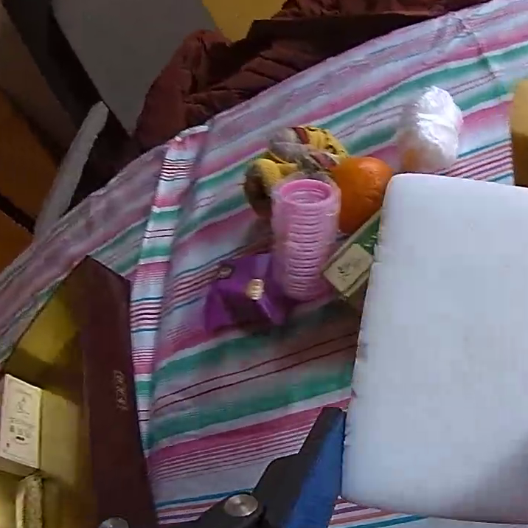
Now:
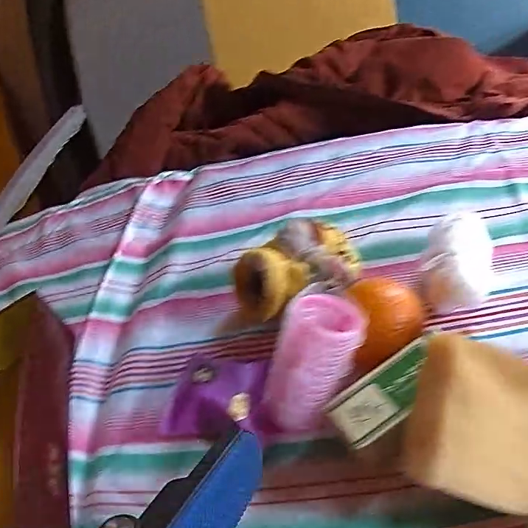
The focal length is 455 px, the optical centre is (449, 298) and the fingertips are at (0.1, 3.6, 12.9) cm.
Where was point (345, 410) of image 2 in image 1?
[334, 268]
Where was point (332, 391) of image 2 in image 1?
[324, 256]
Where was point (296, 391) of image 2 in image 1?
[291, 262]
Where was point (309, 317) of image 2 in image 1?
[287, 199]
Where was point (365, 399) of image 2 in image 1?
[349, 256]
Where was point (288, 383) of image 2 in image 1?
[284, 258]
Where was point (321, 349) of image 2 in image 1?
[300, 220]
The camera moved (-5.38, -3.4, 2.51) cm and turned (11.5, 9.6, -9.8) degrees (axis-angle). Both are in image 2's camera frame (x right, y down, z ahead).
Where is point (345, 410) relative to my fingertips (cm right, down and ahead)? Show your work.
Same point in image 1: (334, 268)
Lens distortion: small
With the camera's turn undone = (334, 268) rotated by (-11.5, -9.6, 9.8) degrees = (248, 333)
Disparity in x = 248 − 345 = -97 px
Pixels from centre = 248 − 449 = -201 px
Depth = (focal length × move right − pixels from centre × move ahead) / disparity = (455 × (-5.38) − (-201) × 2.51) / (-97) = (-2447.9 − (-504.51)) / (-97) = -1943.39 / (-97) = 20.0 cm
Right of the camera ≈ -4.7 cm
Down from the camera ≈ 5.1 cm
From the fingertips = (right, down, depth) − fingertips = (-4.7, 5.1, 20.0) − (0.1, 3.6, 12.9) = (-4.8, 1.5, 7.1) cm
Between the fingers? no
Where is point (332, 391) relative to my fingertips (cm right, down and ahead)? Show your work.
Same point in image 1: (324, 256)
Lens distortion: small
With the camera's turn undone = (324, 256) rotated by (-11.5, -9.6, 9.8) degrees = (240, 319)
Disparity in x = 240 − 332 = -92 px
Pixels from centre = 240 − 449 = -209 px
Depth = (focal length × move right − pixels from centre × move ahead) / disparity = (455 × (-5.38) − (-209) × 2.51) / (-92) = (-2447.9 − (-524.59)) / (-92) = -1923.31 / (-92) = 20.9 cm
Right of the camera ≈ -5.5 cm
Down from the camera ≈ 4.4 cm
From the fingertips = (right, down, depth) − fingertips = (-5.5, 4.4, 20.9) − (0.1, 3.6, 12.9) = (-5.6, 0.8, 8.0) cm
Between the fingers? no
